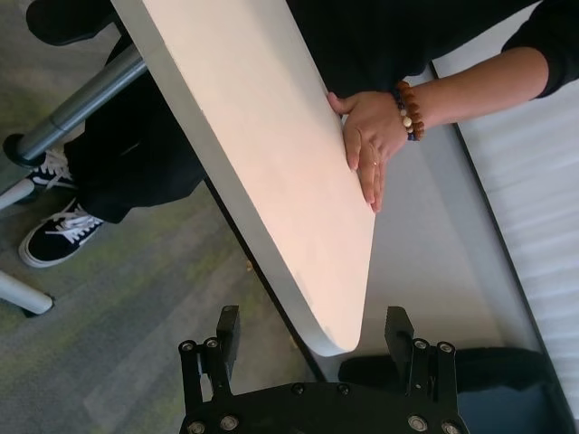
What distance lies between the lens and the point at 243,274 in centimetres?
158.9

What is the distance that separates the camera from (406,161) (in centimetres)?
131.4

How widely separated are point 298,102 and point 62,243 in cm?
78.7

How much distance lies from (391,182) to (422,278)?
42.4 centimetres

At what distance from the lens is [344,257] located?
0.292 meters

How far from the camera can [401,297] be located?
151.4 cm

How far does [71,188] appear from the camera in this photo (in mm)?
949

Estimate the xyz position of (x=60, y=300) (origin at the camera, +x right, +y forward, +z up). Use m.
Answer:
(-0.565, 0.870, -0.201)

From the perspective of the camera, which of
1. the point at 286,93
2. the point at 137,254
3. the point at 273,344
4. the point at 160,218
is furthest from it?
the point at 273,344

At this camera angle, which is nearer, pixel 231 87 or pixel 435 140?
pixel 231 87

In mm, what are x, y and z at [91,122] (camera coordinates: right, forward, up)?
(-462, 827, 226)

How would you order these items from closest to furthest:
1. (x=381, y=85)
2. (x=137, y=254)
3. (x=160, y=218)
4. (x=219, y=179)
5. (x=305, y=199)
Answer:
(x=219, y=179) → (x=305, y=199) → (x=381, y=85) → (x=137, y=254) → (x=160, y=218)

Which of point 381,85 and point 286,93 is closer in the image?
point 286,93

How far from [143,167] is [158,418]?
2.309 ft

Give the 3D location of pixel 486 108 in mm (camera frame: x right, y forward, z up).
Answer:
(285, 513, 160)

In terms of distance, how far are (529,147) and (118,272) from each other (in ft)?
4.453

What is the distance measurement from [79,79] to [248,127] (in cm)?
123.9

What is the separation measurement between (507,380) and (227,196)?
1.548 metres

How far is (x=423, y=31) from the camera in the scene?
1.833 ft

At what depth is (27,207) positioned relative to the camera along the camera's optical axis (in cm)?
88.1

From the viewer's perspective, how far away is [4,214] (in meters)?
0.830

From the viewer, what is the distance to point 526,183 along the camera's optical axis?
1210mm
